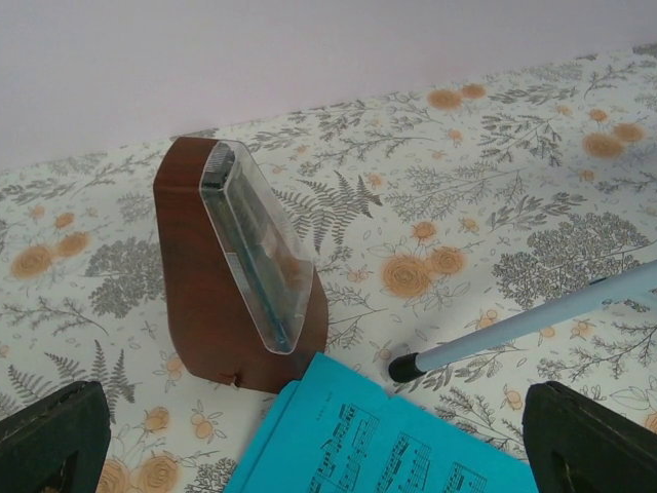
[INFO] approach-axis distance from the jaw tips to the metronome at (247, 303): 5.9in
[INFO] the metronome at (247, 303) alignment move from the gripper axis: left: 1.6in and down: 2.8in
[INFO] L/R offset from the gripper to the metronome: left: 1.6in
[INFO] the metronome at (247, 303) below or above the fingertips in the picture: above
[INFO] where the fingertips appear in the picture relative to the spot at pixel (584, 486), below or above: above
